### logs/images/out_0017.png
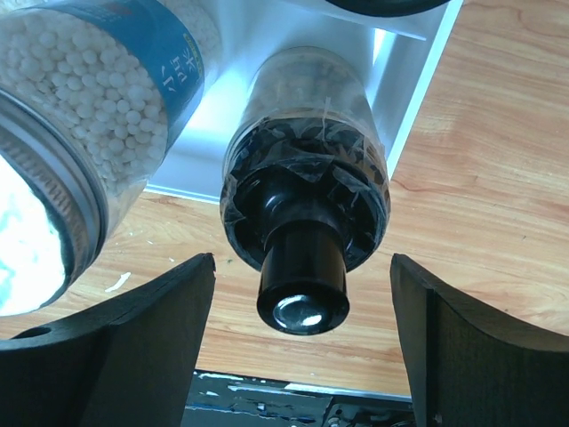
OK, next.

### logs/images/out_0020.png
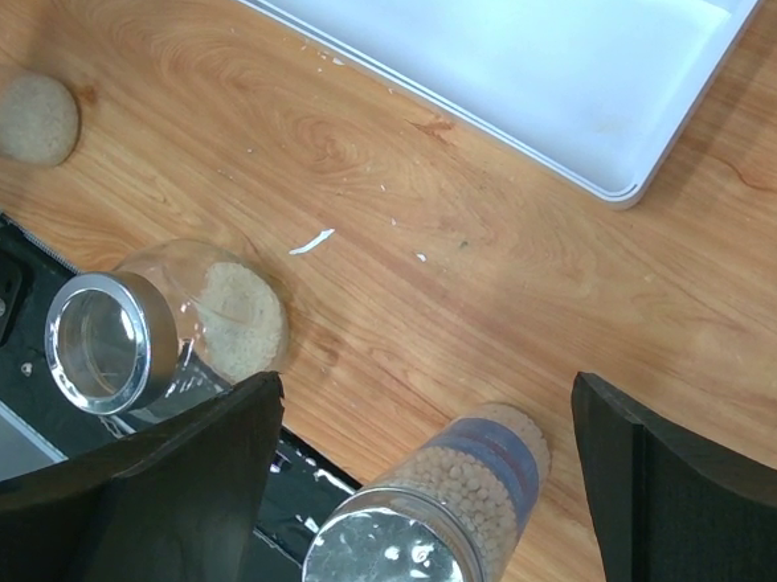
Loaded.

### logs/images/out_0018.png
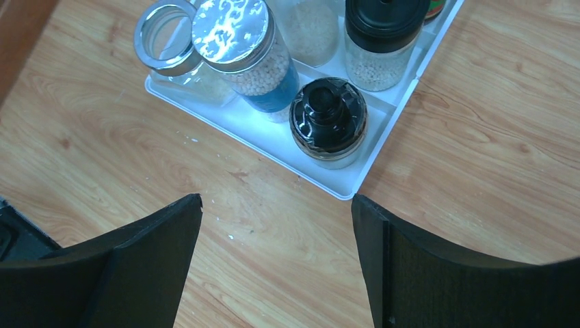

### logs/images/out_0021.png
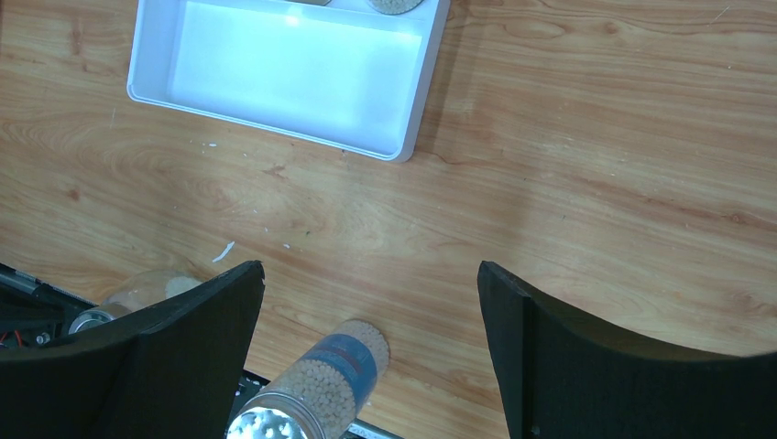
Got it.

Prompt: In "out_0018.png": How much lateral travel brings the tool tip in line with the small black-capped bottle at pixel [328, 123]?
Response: 34 mm right.

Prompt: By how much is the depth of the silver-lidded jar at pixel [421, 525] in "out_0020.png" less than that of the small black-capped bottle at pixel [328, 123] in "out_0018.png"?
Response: 35 mm.

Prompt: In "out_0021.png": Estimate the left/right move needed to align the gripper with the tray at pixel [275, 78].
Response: 95 mm left.

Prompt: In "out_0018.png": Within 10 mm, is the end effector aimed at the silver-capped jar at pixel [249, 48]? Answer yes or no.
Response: No.

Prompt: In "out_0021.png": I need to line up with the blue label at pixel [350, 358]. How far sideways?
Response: 19 mm left.

